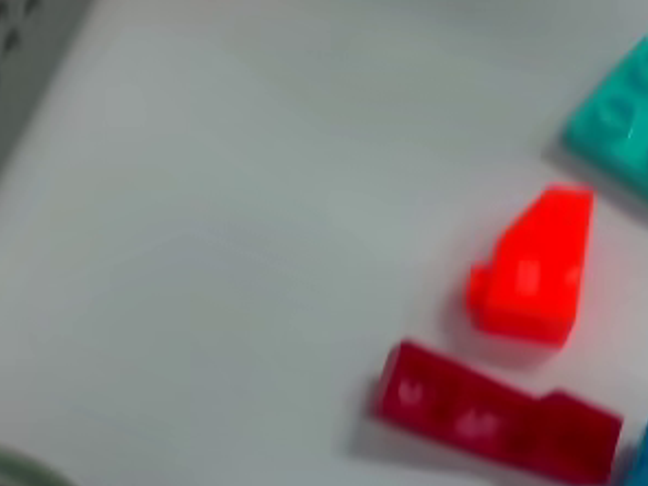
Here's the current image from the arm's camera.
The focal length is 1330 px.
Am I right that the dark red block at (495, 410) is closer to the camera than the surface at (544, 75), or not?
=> yes
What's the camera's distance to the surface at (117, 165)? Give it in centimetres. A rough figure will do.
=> Roughly 31 centimetres from the viewpoint.
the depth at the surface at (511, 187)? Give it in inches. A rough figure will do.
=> 12 inches from the camera.
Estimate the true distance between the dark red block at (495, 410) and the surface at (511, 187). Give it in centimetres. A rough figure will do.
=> I get 6 centimetres.
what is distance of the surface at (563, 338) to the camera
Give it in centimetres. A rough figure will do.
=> It's about 28 centimetres away.
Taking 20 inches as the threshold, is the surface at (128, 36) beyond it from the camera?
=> no
